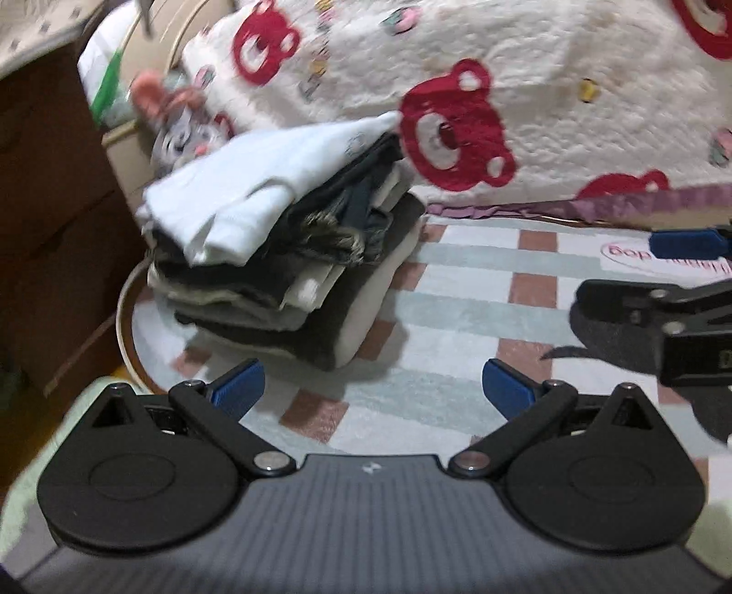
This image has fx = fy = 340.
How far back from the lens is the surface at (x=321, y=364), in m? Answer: The camera is 0.382 m from the surface at (x=321, y=364).
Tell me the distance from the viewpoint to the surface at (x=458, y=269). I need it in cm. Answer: 50.1 cm, roughly.
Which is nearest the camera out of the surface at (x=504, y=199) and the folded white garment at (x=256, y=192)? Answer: The folded white garment at (x=256, y=192), I think.
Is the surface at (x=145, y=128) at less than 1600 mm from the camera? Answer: Yes.
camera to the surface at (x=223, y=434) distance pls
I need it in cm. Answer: Approximately 7.3 cm.
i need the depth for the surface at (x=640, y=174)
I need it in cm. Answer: About 42.6 cm from the camera.
